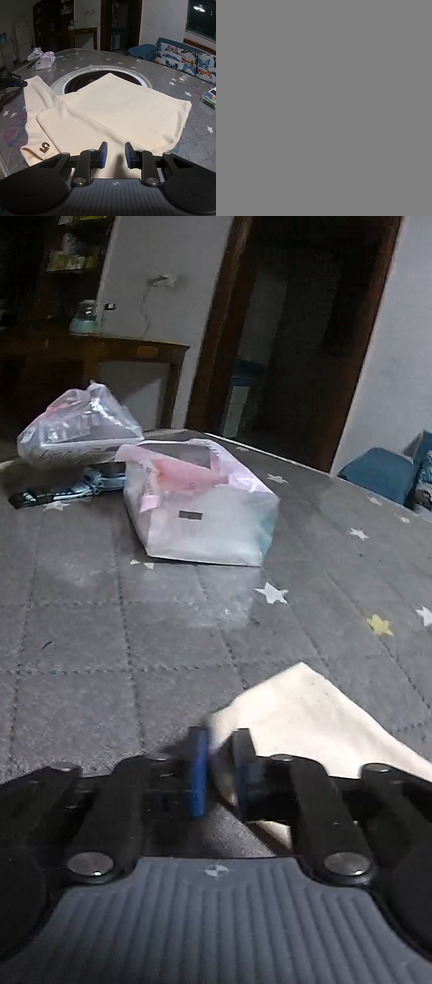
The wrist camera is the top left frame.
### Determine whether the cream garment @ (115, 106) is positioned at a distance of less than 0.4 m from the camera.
yes

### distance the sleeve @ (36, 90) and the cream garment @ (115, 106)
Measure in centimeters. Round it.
~25 cm

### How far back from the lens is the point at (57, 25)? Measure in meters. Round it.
Depth: 2.93 m.

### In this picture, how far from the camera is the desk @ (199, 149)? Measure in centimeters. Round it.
Depth: 19 cm.

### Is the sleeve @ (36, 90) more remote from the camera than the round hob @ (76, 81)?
no

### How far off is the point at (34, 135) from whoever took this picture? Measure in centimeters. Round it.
Looks like 20 cm.

